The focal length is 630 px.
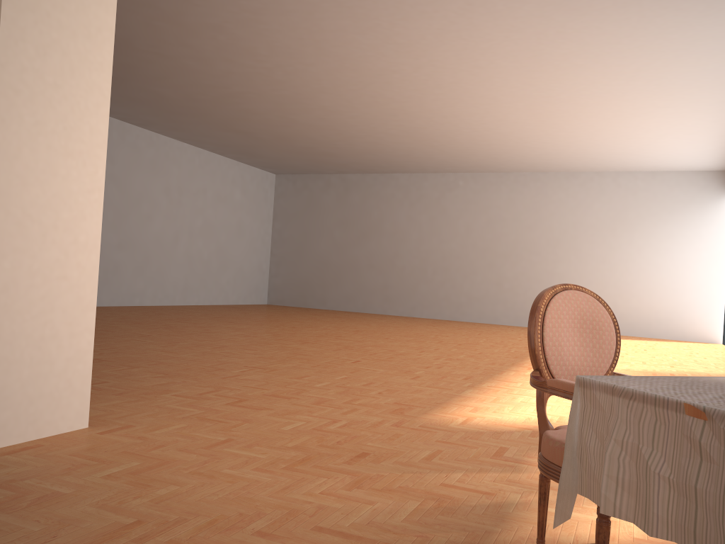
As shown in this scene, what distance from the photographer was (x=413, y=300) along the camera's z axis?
57.1 ft

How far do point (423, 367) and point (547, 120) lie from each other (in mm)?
6487

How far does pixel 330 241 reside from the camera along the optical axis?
60.7 feet

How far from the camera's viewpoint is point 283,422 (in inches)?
151

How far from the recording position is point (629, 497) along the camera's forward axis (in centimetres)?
147

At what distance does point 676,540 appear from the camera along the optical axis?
1345 millimetres

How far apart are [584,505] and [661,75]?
7770 millimetres

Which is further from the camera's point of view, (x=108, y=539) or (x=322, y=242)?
(x=322, y=242)

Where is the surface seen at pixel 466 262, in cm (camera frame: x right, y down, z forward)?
(280, -46, 1684)

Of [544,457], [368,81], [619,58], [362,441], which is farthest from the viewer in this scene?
[368,81]

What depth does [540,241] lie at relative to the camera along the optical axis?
16088 millimetres

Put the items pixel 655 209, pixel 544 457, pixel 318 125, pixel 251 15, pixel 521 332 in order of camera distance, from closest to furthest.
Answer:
pixel 544 457 < pixel 251 15 < pixel 318 125 < pixel 521 332 < pixel 655 209

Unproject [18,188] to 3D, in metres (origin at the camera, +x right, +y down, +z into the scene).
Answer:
(-1.62, -0.43, 2.94)

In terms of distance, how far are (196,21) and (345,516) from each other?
7.16 meters

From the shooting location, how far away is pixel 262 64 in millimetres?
9287

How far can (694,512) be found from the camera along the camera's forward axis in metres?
1.30

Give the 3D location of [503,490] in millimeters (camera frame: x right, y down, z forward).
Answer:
(627, 940, 2801)

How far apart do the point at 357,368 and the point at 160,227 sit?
987cm

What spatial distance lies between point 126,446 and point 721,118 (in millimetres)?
10874

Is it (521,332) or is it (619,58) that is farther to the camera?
(521,332)

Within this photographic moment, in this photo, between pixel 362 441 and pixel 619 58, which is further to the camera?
pixel 619 58

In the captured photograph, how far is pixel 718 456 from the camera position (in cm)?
126

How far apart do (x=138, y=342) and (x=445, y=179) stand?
1146cm
